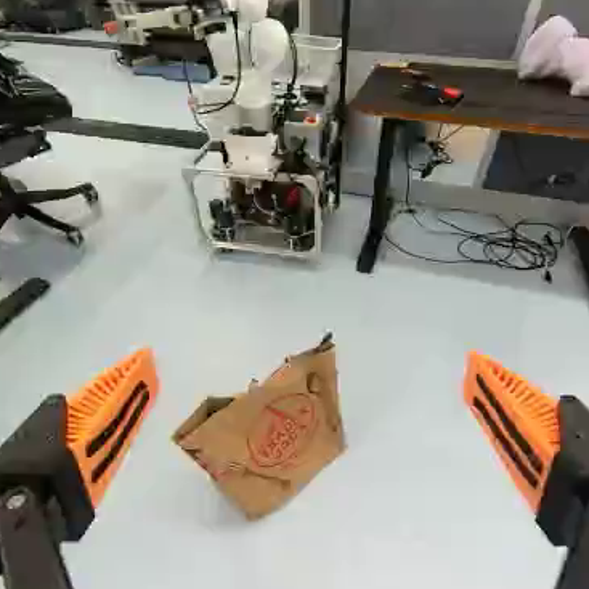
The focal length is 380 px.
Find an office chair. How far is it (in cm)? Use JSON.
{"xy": [10, 153], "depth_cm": 136.1}
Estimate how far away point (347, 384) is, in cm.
115.8
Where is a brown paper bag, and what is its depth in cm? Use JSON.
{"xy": [283, 443], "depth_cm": 85.6}
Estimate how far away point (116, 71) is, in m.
3.76
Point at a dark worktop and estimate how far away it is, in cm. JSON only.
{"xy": [515, 106], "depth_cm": 115.4}
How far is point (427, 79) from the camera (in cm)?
136.4
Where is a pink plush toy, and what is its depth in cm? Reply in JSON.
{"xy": [564, 58], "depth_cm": 122.4}
